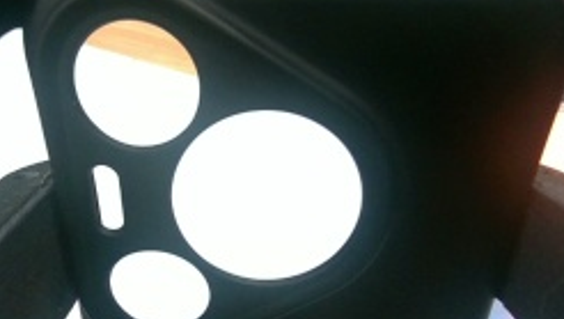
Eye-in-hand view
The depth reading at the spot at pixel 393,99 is 73 mm.
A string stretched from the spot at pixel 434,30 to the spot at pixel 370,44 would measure 9 mm.
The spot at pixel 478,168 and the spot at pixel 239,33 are 41 mm apart.
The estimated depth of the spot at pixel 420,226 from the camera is 79 mm.
